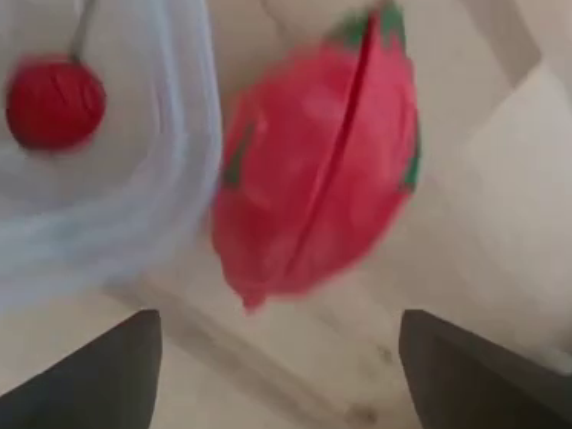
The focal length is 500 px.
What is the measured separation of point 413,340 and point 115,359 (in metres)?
0.059

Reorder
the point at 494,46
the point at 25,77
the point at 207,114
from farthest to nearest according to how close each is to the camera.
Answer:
1. the point at 494,46
2. the point at 207,114
3. the point at 25,77

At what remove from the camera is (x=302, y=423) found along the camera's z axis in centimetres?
18.1

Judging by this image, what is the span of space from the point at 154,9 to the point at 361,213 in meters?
0.074

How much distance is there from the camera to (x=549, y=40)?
170mm

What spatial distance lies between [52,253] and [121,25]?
65 millimetres

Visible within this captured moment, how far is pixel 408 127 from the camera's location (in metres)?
0.118

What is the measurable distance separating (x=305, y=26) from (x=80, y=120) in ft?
0.219

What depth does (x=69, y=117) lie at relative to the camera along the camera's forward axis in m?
0.119

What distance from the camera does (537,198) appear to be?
18.8cm

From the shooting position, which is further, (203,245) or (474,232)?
(474,232)

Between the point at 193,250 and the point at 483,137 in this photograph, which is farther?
the point at 483,137

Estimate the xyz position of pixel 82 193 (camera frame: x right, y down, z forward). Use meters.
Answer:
(-0.056, -0.006, 0.133)

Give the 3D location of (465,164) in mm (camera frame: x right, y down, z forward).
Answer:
(59, -16, 173)

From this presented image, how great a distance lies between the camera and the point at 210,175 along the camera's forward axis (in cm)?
14.4

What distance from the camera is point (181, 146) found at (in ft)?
0.457

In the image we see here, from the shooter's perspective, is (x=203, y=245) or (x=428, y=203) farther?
(x=428, y=203)

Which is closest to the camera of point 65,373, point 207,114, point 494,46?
point 65,373

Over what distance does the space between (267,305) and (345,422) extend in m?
0.062

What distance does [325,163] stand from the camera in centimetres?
10.8

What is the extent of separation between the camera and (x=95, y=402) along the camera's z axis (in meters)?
0.066

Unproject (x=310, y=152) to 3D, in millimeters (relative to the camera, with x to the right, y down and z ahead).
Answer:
(5, -13, 108)

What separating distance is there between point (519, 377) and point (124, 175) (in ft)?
0.348
